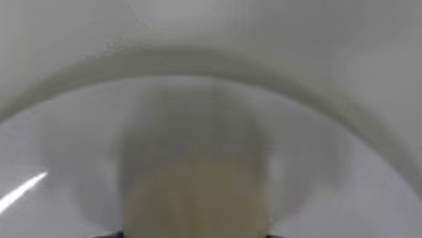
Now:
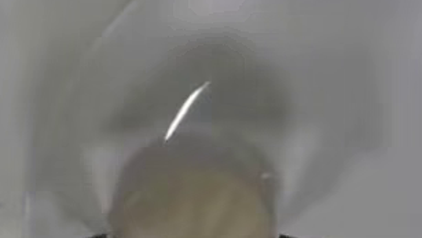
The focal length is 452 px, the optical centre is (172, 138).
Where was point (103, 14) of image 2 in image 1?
out of view
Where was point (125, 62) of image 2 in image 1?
out of view
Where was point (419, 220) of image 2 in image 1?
out of view
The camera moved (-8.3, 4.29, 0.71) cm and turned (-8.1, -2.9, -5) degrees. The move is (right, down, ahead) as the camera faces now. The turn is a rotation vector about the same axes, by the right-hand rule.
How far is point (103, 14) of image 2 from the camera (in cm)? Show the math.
Same point in image 1: out of view, so can't triangulate
Estimated depth ≈ 23.5 cm
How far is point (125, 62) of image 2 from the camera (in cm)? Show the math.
Same point in image 1: out of view, so can't triangulate
Estimated depth ≈ 22.1 cm
